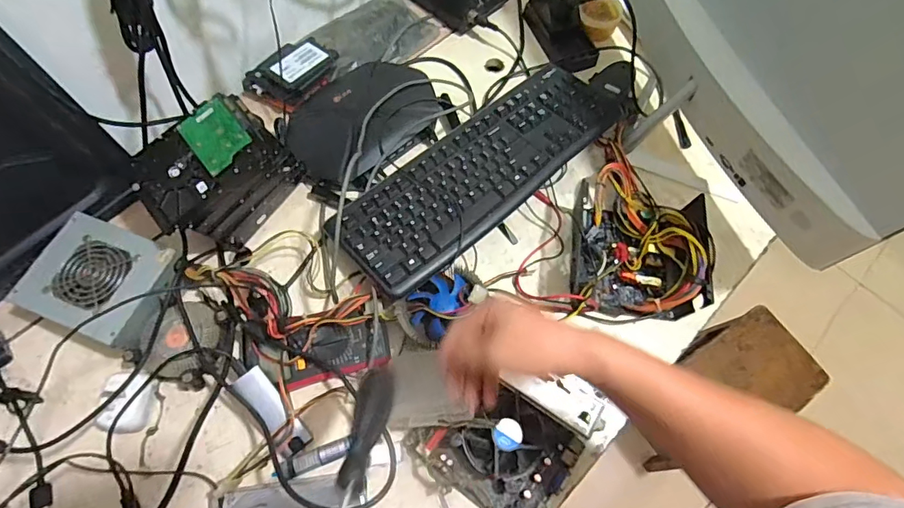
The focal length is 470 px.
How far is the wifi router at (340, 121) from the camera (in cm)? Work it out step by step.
Edge pixels: (297, 161), (426, 75)
Physical span ≈ 22.7 cm
Span in the image = √((426 - 297)² + (161 - 75)²) = 155 px
Distance from the camera = focal length × physical span / span in the image = 470 × 22.7 / 155 = 68.8 cm
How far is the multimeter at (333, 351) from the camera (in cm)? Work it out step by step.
Edge pixels: (263, 351), (383, 322)
Physical span ≈ 14.9 cm
Span in the image = √((383 - 263)² + (351 - 322)²) = 123 px
Distance from the camera = focal length × physical span / span in the image = 470 × 14.9 / 123 = 56.9 cm
